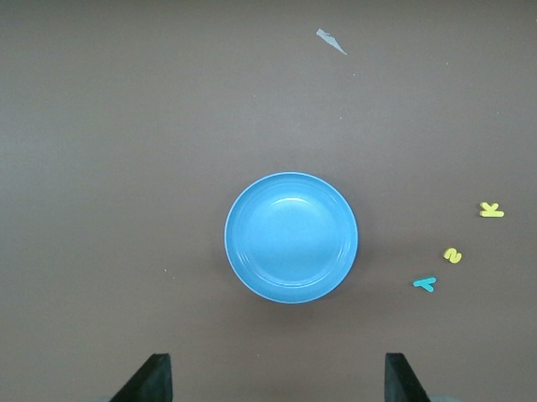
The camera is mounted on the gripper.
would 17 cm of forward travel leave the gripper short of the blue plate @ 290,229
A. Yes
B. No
A
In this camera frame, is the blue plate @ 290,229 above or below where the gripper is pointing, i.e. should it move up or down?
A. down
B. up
B
